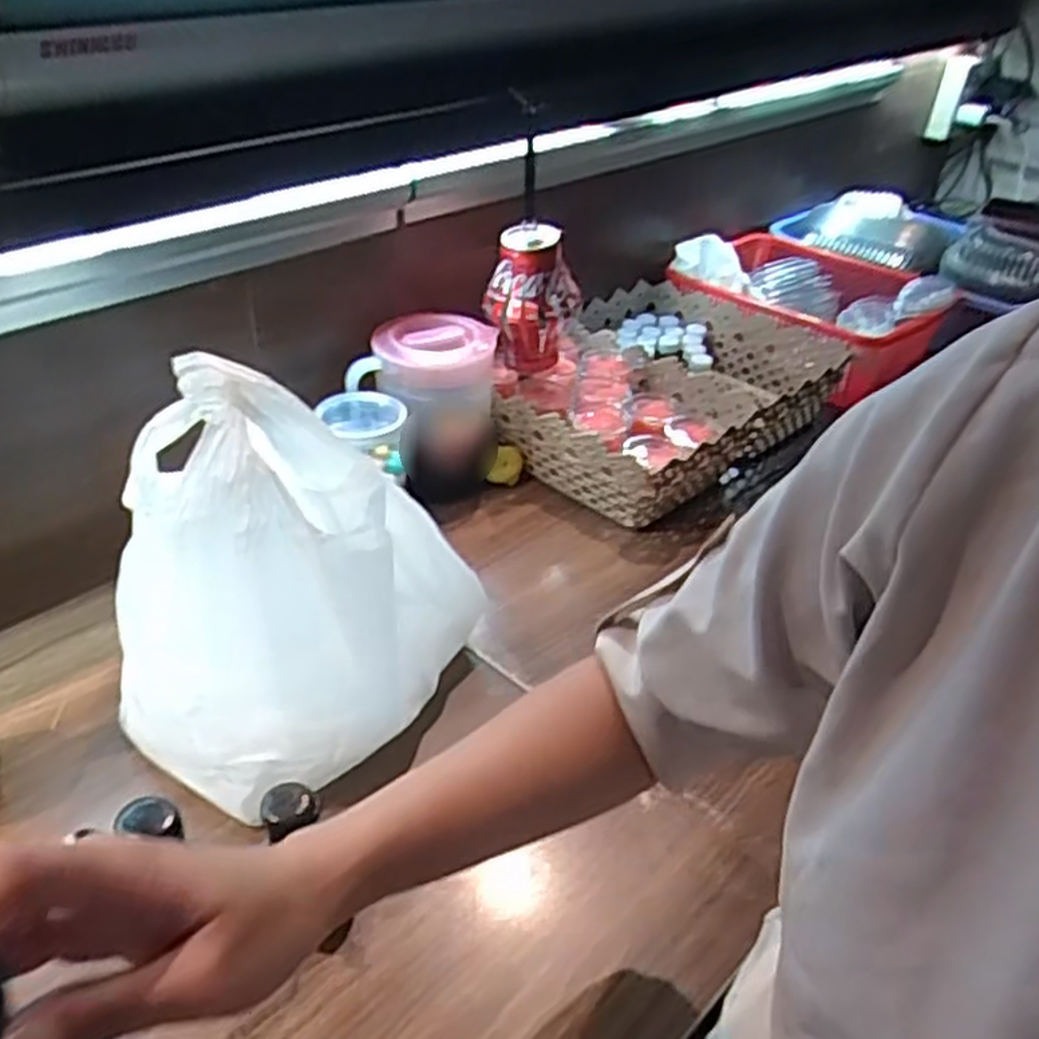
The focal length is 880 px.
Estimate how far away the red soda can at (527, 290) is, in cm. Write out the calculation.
Endpoints: (526, 221), (522, 376)
True size ~ 15.3 cm
Apparent size = sqrt((526 - 522)**2 + (376 - 221)**2) = 155 px
Distance from the camera = focal length * true size / apparent size = 880 * 15.3 / 155 = 86.9 cm
